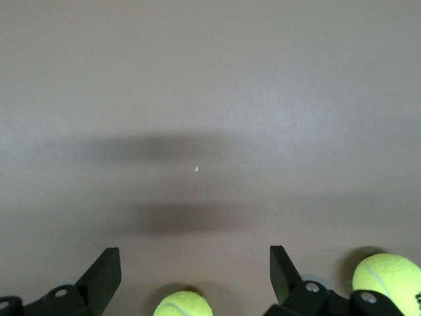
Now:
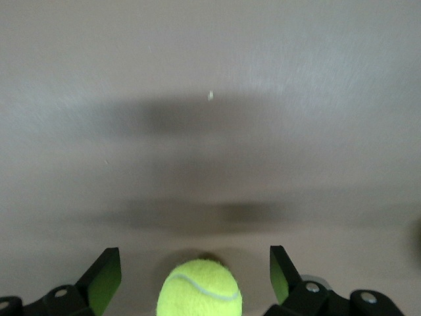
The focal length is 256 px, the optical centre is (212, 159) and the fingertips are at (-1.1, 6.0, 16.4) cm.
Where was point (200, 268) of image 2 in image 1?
[184, 297]
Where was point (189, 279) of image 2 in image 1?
[176, 305]
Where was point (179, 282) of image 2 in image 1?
[168, 308]
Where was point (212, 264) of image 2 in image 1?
[193, 294]
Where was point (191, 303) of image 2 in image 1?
out of view
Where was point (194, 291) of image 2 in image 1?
[180, 314]
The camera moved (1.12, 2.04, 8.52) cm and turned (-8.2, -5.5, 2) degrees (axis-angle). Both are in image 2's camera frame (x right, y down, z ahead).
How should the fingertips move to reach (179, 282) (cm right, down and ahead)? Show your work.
Same point in image 1: (168, 308)
Lens distortion: small
With the camera's turn undone = (168, 308) rotated by (8.2, 5.5, -2) degrees = (199, 262)
Shift in x = 199 - 179 = 20 px
Pixels from centre = 199 - 212 = -13 px
Depth = (focal length * move right - pixels from centre * move ahead) / shift = (256 * 1.12 - (-13) * 8.52) / 20 = (286.72 - (-110.76)) / 20 = 397.48 / 20 = 19.9 cm
Right of the camera = (x - centre x) * depth / focal length = (179 - 212) * 19.9 / 256 = -2.6 cm
Down from the camera = (y - centre y) * depth / focal length = (282 - 159) * 19.9 / 256 = 9.6 cm
Offset = (right, down, depth) - fingertips = (-2.6, 9.6, 19.9) - (-1.1, 6.0, 16.4) = (-1.5, 3.6, 3.5) cm
Between the fingers? no
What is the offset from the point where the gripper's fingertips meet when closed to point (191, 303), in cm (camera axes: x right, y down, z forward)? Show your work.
Same point in image 1: out of view, so can't triangulate
Estimated depth: about 17.9 cm
Right of the camera = (x - centre x) * depth / focal length = (191 - 212) * 17.9 / 256 = -1.5 cm
Down from the camera = (y - centre y) * depth / focal length = (303 - 159) * 17.9 / 256 = 10.1 cm
Offset = (right, down, depth) - fingertips = (-1.5, 10.1, 17.9) - (-1.1, 6.0, 16.4) = (-0.4, 4.1, 1.5) cm
Between the fingers? no
